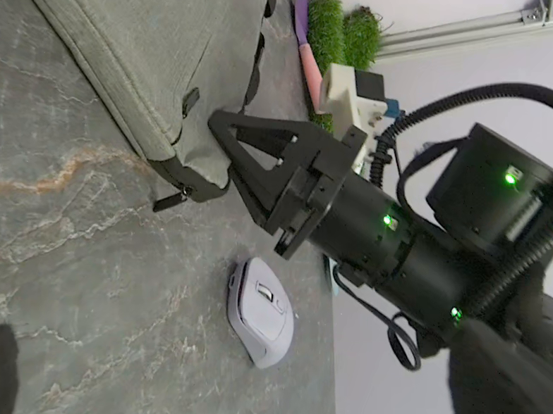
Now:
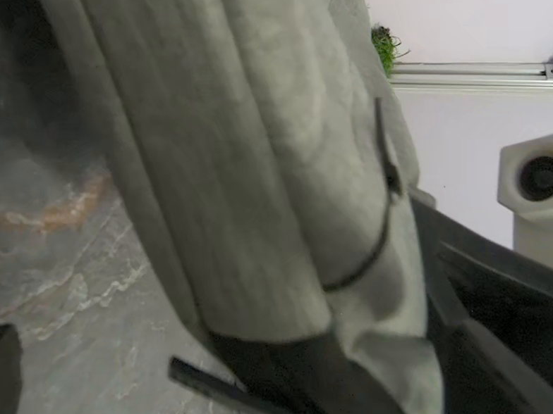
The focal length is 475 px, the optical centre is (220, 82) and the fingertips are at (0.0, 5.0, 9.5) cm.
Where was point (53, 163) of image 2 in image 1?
[38, 155]
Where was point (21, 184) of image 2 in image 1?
[19, 167]
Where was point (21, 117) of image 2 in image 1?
[14, 132]
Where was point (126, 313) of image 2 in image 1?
[107, 244]
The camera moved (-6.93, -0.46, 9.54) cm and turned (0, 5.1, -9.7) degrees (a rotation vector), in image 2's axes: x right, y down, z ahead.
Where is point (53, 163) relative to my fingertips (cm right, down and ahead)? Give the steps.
Match in image 1: (38, 155)
Lens distortion: small
Without the rotation = (38, 155) rotated by (0, -5.1, 9.7) degrees = (-22, 121)
Disparity in x = -22 - 53 = -75 px
Pixels from centre = -22 - 220 = -242 px
Depth = (focal length * move right - pixels from centre * move ahead) / disparity = (475 * (-6.93) - (-242) * 9.54) / (-75) = (-3291.75 - (-2308.68)) / (-75) = -983.07 / (-75) = 13.1 cm
Right of the camera = (x - centre x) * depth / focal length = (53 - 220) * 13.1 / 475 = -4.6 cm
Down from the camera = (y - centre y) * depth / focal length = (163 - 82) * 13.1 / 475 = 2.2 cm
Offset = (right, down, depth) - fingertips = (-4.6, 2.2, 13.1) - (0.0, 5.0, 9.5) = (-4.6, -2.8, 3.6) cm
Is that point where the fingertips would close? no
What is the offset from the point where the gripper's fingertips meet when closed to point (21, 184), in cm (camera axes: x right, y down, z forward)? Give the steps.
Match in image 1: (19, 167)
Lens distortion: small
Without the rotation = (19, 167) rotated by (0, -5.1, 9.7) degrees = (-45, 130)
Disparity in x = -45 - 21 = -66 px
Pixels from centre = -45 - 220 = -265 px
Depth = (focal length * move right - pixels from centre * move ahead) / disparity = (475 * (-6.93) - (-265) * 9.54) / (-66) = (-3291.75 - (-2528.1)) / (-66) = -763.65 / (-66) = 11.6 cm
Right of the camera ~ -4.8 cm
Down from the camera ~ 2.3 cm
Offset = (right, down, depth) - fingertips = (-4.8, 2.3, 11.6) - (0.0, 5.0, 9.5) = (-4.8, -2.7, 2.1) cm
Is that point where the fingertips would close? no
